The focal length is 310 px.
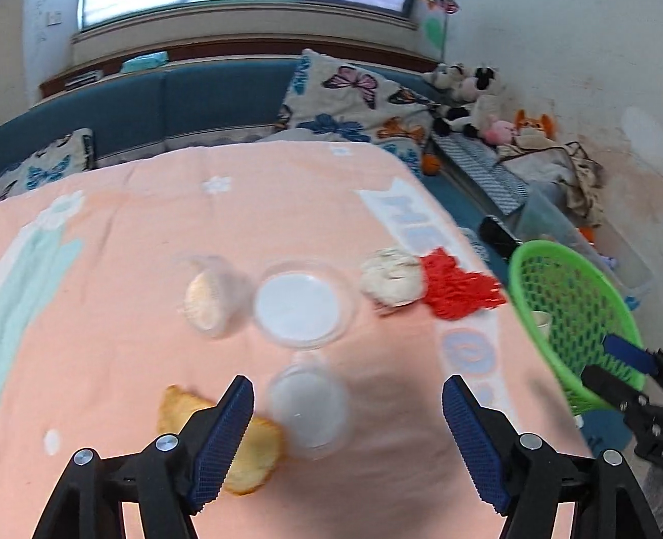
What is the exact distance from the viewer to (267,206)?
14.37 inches

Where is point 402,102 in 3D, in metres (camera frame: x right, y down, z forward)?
(0.266, -0.658, 1.083)

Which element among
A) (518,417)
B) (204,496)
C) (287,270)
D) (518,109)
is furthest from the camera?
(518,109)

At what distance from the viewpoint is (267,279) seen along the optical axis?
0.934 ft

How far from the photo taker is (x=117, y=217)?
1.047 ft

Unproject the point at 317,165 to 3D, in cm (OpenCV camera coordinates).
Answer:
(-2.2, -15.6, 45.4)

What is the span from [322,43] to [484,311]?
1428 mm

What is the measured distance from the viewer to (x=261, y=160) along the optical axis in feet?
1.468

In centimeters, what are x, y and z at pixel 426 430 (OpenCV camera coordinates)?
(7.0, 11.8, 20.2)

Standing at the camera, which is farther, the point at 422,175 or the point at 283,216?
the point at 422,175

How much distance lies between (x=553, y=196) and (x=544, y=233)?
0.172 meters

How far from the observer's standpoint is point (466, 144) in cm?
109.7

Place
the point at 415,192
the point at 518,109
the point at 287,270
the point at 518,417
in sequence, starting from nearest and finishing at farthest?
1. the point at 518,417
2. the point at 287,270
3. the point at 415,192
4. the point at 518,109

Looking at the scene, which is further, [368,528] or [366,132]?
[366,132]

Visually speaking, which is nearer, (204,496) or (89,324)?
(204,496)

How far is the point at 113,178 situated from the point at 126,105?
825mm

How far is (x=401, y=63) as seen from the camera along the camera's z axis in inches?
51.88

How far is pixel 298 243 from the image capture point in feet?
1.066

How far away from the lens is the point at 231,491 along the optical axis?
14.4cm

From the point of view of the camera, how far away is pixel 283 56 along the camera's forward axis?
3.487 feet

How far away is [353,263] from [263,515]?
24.0cm

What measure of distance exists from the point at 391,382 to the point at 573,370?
0.420m

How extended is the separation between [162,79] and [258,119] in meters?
0.421
